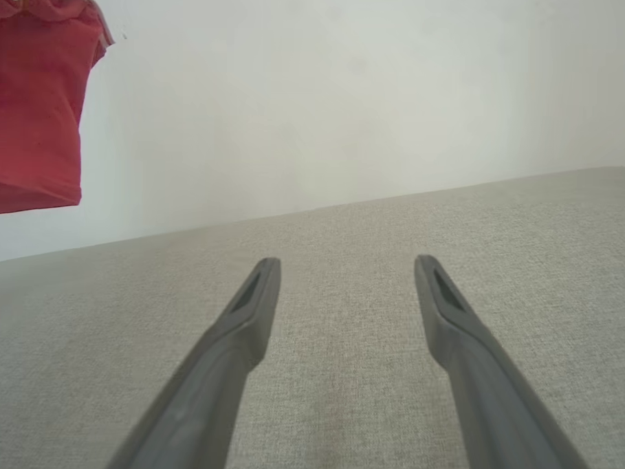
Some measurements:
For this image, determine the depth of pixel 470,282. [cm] 22.7
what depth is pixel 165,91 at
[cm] 56.0
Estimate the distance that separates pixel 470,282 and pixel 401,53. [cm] 38.9
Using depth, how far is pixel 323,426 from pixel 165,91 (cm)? 55.3
